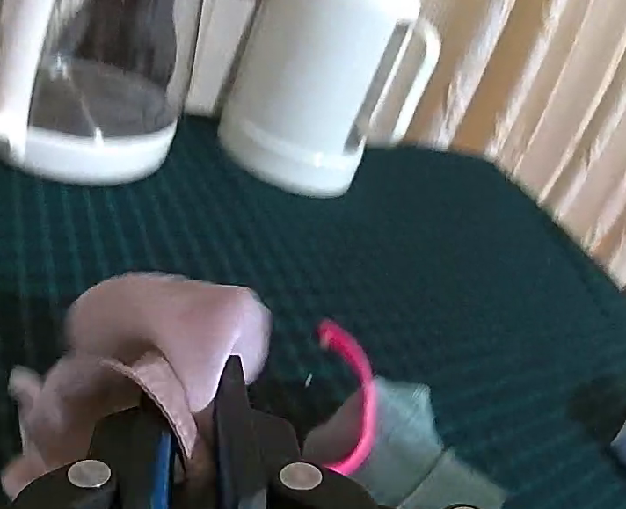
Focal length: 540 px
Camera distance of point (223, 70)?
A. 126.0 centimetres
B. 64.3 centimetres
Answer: B. 64.3 centimetres
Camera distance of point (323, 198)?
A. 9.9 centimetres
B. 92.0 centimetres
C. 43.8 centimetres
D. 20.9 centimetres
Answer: C. 43.8 centimetres
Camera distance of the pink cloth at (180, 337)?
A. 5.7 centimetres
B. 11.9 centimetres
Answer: B. 11.9 centimetres
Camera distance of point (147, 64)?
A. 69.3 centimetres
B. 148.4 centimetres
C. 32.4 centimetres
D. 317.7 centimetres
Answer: C. 32.4 centimetres
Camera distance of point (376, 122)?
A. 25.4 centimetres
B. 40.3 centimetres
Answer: B. 40.3 centimetres
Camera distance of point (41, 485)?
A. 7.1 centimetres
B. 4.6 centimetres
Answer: A. 7.1 centimetres
